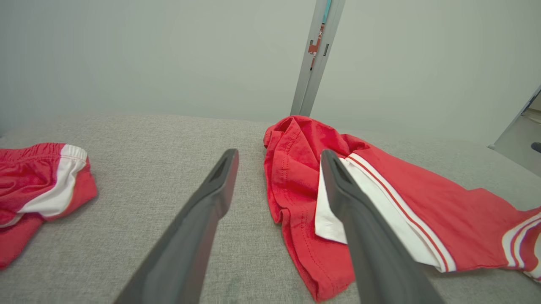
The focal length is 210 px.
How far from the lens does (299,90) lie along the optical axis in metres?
0.679

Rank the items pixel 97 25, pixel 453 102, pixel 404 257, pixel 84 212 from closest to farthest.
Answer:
1. pixel 404 257
2. pixel 84 212
3. pixel 97 25
4. pixel 453 102

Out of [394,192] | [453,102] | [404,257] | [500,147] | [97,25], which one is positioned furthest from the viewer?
[500,147]

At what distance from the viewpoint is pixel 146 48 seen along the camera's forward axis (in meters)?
0.556

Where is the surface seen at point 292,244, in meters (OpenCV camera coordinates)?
(0.020, 0.092, 0.187)

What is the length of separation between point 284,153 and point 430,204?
17.9 cm

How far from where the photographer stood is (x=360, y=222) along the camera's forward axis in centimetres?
6.7

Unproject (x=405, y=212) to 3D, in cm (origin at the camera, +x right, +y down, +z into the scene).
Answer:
(14.8, 7.4, 22.1)

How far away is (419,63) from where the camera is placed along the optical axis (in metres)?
0.677

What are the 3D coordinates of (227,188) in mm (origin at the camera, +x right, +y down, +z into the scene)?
(-17, 18, 84)

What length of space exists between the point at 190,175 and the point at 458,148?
590 mm

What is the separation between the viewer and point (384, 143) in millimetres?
408

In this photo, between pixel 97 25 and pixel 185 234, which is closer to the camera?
pixel 185 234

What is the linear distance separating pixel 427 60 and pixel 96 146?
2.984 ft

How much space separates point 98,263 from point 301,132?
0.757 feet

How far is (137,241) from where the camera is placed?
6.73 inches

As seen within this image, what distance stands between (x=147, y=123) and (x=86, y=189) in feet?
0.561

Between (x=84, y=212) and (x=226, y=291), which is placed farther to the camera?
(x=84, y=212)

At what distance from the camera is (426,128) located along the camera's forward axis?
833 mm

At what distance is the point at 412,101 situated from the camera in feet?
2.480

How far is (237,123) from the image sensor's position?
37.7 cm

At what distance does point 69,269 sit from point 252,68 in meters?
0.584

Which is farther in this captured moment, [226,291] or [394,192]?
[394,192]
